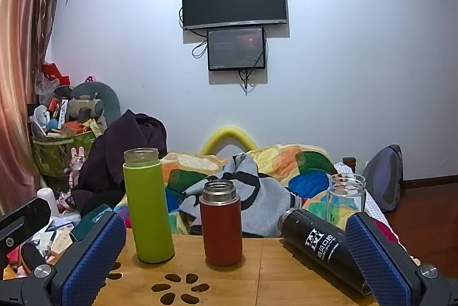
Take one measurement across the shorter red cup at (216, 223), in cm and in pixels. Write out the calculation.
Real span ≈ 5.9 cm
Endpoints: (201, 225), (241, 221)
Span in pixels = √((241 − 201)² + (225 − 221)²) = 40 px
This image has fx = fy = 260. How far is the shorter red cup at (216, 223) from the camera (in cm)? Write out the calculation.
Depth = focal length × real span ÷ span in pixels = 260 × 5.9 ÷ 40 = 38.4 cm
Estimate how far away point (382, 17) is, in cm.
159.6
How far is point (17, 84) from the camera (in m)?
1.510
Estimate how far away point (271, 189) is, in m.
0.708
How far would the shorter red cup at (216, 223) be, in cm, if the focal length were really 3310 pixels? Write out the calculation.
Depth = focal length × real span ÷ span in pixels = 3310 × 5.9 ÷ 40 = 488.2 cm
